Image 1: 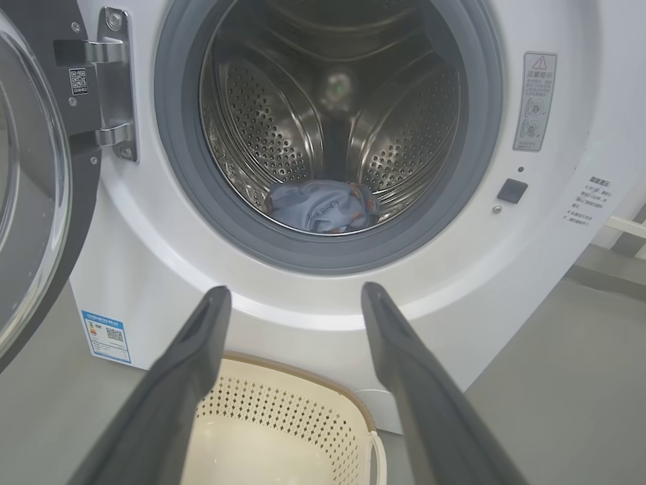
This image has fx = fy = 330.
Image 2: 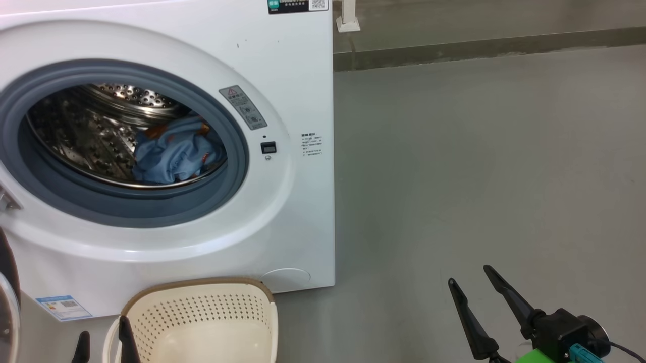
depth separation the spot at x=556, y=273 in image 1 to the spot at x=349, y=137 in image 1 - 27 centimeters
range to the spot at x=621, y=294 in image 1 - 122 centimeters
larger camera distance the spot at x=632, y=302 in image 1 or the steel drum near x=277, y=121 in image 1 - the spot at x=632, y=302 in image 1
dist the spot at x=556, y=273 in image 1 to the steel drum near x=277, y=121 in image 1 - 48 centimeters
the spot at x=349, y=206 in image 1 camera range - 46 centimeters
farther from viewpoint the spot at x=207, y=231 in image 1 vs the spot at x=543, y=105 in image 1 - the spot at x=207, y=231 in image 1
